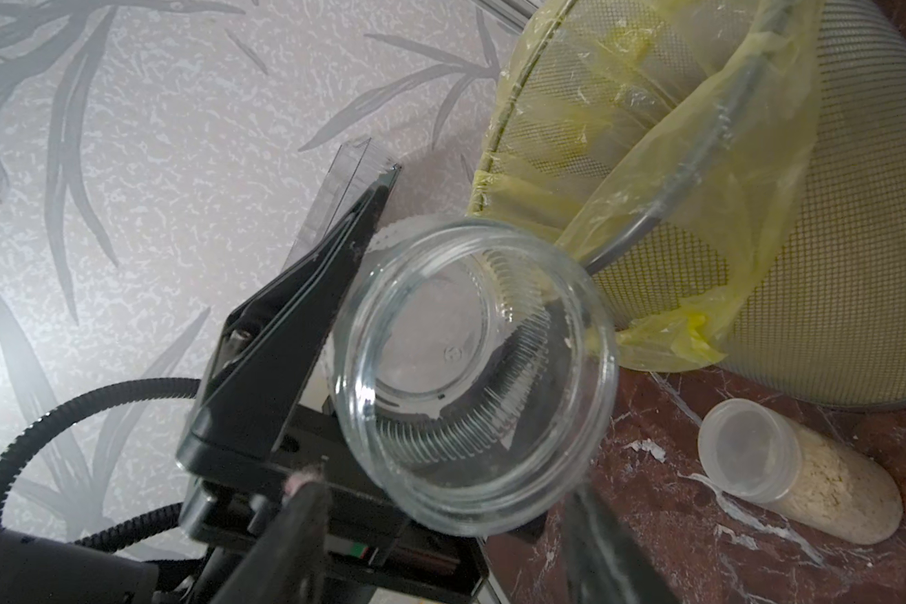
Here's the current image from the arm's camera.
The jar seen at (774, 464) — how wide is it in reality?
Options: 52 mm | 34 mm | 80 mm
52 mm
